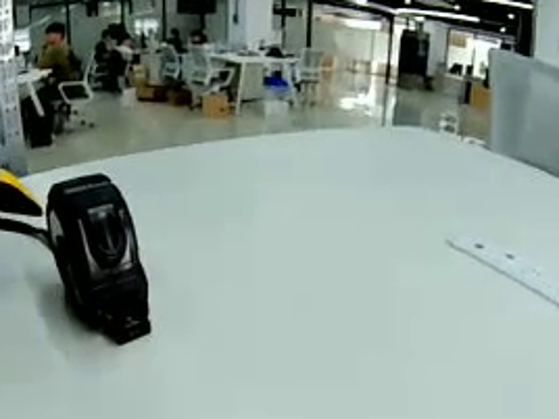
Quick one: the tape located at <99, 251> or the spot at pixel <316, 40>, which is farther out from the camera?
the spot at pixel <316, 40>
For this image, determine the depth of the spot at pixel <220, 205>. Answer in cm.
45.7 cm
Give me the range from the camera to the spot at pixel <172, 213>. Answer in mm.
426 mm
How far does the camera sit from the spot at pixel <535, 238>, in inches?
18.8 in
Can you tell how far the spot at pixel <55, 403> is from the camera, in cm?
18.8 cm
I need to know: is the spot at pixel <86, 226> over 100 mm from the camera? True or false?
true
